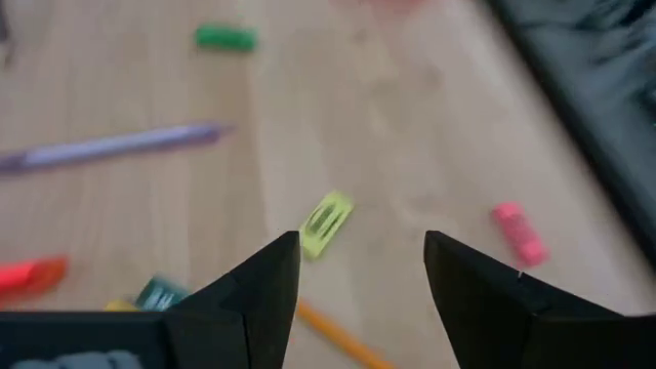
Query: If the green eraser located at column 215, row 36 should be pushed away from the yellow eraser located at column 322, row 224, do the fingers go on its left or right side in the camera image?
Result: right
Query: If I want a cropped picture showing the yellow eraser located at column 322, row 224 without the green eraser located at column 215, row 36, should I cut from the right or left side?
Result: left
